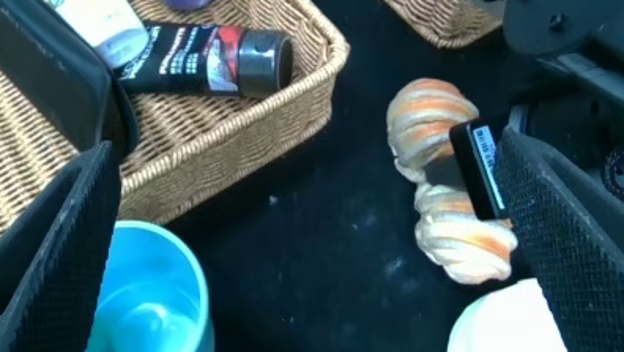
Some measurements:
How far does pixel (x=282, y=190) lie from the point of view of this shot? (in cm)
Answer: 34.6cm
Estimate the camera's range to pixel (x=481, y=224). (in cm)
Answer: 30.1cm
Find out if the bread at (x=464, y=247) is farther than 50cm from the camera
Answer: no
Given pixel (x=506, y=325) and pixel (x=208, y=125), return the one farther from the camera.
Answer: pixel (x=208, y=125)
